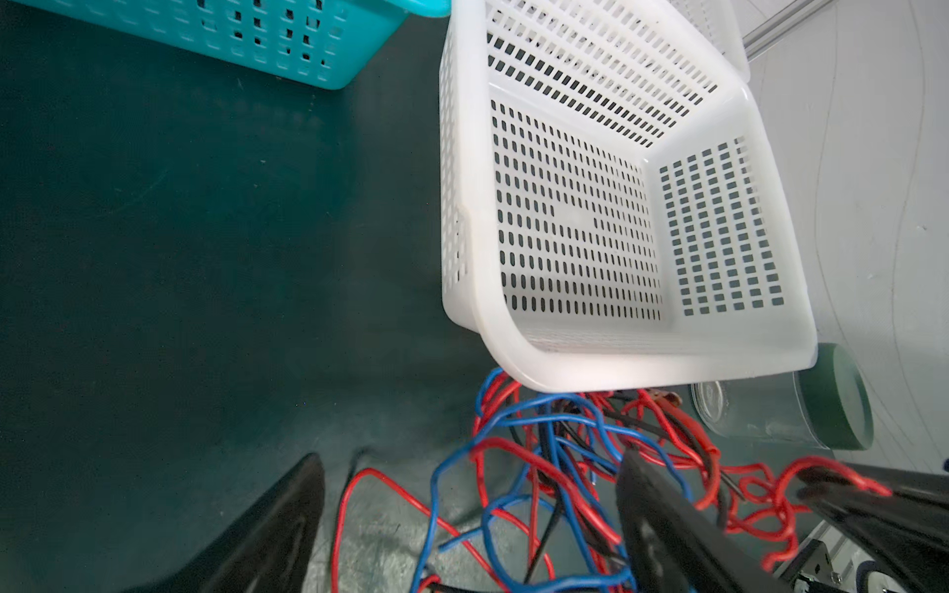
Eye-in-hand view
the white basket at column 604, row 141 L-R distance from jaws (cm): right: 15.2
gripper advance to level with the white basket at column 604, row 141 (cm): 32.3
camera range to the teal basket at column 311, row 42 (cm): 16.8
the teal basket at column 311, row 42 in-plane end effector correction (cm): left: 7.6 / up: 11.5
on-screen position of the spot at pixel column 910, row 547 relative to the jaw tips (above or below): below
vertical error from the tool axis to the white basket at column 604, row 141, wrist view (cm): up: 5.7
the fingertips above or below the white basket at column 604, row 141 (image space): below
